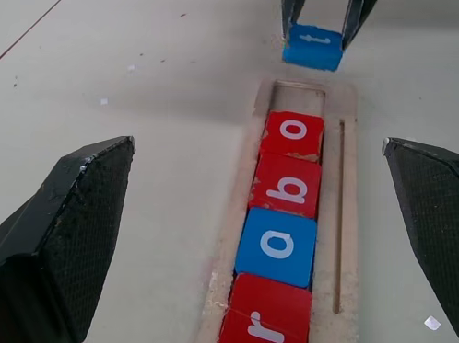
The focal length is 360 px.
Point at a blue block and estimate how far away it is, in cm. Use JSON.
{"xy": [276, 246], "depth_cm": 15.7}
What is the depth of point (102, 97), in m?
0.22
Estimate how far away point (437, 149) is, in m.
0.09
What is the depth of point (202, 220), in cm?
16.7
